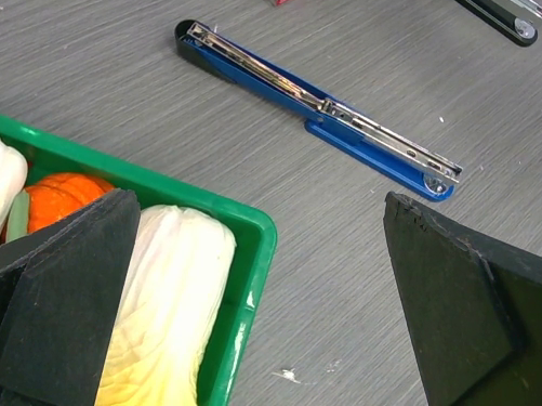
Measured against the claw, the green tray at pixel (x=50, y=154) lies left.
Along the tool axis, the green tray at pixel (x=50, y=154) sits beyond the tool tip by 0.090 metres.
